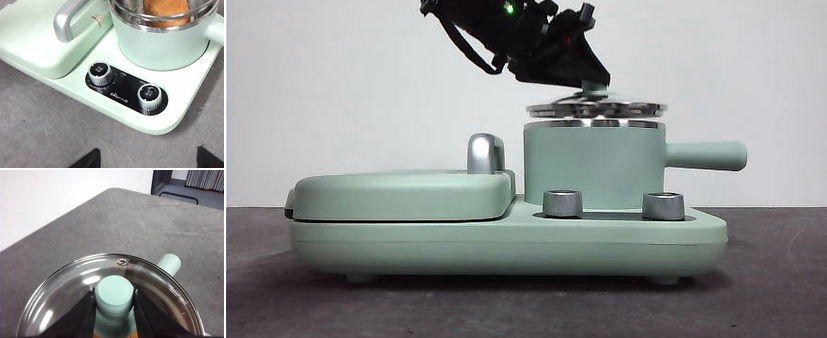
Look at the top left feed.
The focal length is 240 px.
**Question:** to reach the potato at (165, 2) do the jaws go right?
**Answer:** Yes

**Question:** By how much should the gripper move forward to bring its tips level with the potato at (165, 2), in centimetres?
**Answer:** Around 24.9 centimetres

